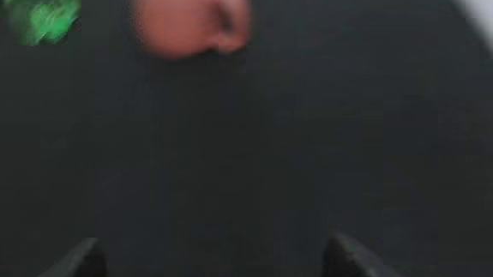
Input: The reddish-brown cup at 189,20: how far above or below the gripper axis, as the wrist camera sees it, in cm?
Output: Looks like 5.3 cm up.
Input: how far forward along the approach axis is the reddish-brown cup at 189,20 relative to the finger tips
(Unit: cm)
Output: Roughly 22.2 cm ahead of the tips.
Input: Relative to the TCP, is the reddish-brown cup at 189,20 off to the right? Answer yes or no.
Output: no
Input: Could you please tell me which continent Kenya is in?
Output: Africa
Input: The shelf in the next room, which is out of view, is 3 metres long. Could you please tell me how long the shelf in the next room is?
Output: 3 metres
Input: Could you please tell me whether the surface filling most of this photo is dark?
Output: Yes, most of the photo shows a dark surface.
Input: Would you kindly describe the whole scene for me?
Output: The blurry photo looks onto a dark, mostly empty surface. Near the top are a rounded reddish object that looks like a cup and something bright green in the left corner. Two dark shapes, probably gripper fingers, poke in at the bottom edge.
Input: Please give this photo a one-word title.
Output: Tabletop
